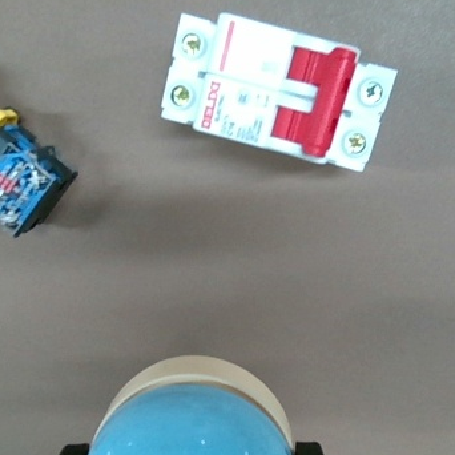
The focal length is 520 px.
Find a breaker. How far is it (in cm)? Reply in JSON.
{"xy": [253, 83], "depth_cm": 15.7}
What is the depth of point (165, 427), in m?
0.123
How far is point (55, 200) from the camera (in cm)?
23.3
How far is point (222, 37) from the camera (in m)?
0.155
